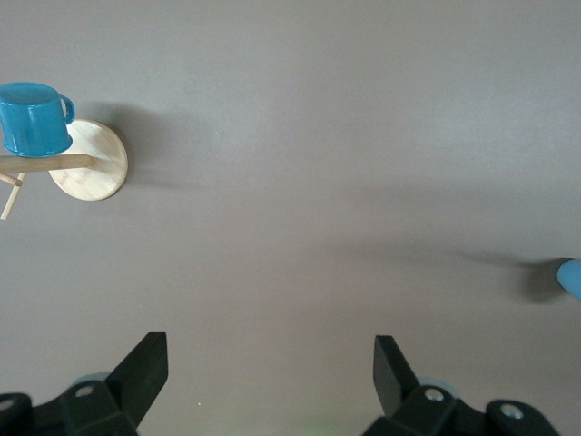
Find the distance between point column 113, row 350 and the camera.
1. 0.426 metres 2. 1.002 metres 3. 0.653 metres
3

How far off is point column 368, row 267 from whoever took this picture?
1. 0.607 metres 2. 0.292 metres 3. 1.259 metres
1

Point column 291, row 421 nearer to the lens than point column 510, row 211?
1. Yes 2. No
2

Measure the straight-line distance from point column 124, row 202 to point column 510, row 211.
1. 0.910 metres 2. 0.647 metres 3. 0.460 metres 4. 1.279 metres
2

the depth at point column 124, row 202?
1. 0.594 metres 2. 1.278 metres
1

